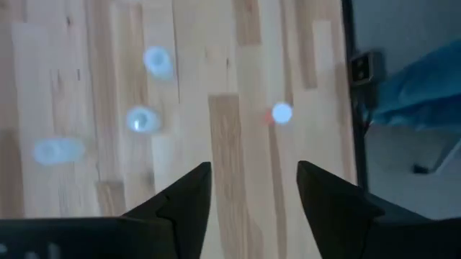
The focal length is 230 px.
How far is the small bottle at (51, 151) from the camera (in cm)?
27.4
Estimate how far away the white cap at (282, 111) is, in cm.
29.6
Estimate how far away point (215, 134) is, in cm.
35.6
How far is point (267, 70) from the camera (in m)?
0.369
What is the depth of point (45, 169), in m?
0.323
